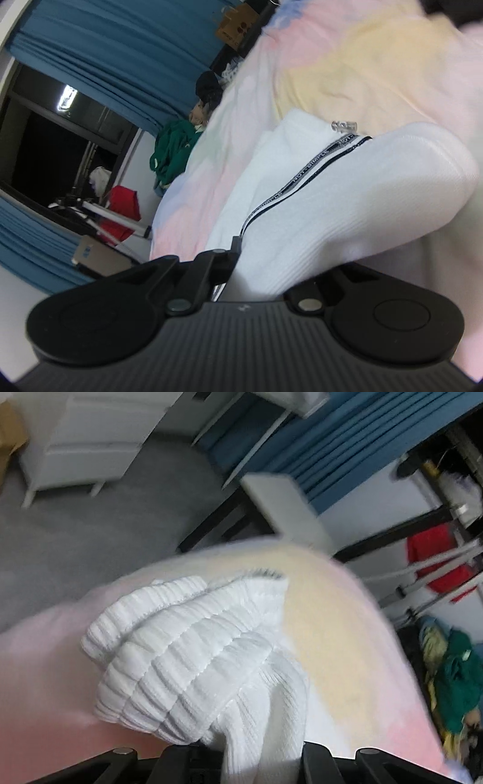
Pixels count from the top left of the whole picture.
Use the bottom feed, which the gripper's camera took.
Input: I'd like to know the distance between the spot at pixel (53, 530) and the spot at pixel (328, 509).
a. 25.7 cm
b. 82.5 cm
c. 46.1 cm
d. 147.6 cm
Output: d. 147.6 cm
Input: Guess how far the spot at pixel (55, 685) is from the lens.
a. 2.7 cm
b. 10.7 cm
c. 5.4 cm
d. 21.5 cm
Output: d. 21.5 cm
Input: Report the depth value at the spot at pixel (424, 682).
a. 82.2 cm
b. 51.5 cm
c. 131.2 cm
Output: c. 131.2 cm
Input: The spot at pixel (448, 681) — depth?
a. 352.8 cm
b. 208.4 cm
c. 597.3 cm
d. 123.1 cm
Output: d. 123.1 cm
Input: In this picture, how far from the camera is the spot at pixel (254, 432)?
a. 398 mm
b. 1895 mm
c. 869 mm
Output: b. 1895 mm
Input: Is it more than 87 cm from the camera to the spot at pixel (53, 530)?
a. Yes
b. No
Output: a. Yes
